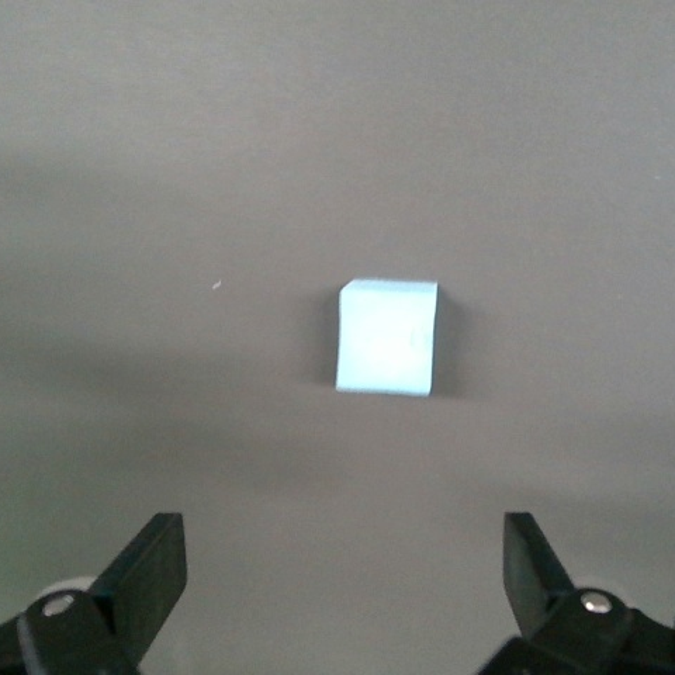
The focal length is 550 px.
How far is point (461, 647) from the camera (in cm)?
43.2
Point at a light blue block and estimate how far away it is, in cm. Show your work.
Location: (386, 350)
Opposite edges: (340, 334), (432, 339)
Apparent size = √((432 - 340)² + (339 - 334)²) = 92 px
Actual size ≈ 5.5 cm
Distance = focal length × actual size / apparent size = 550 × 5.5 / 92 = 32.9 cm
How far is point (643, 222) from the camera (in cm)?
35.5
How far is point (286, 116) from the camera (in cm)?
36.2
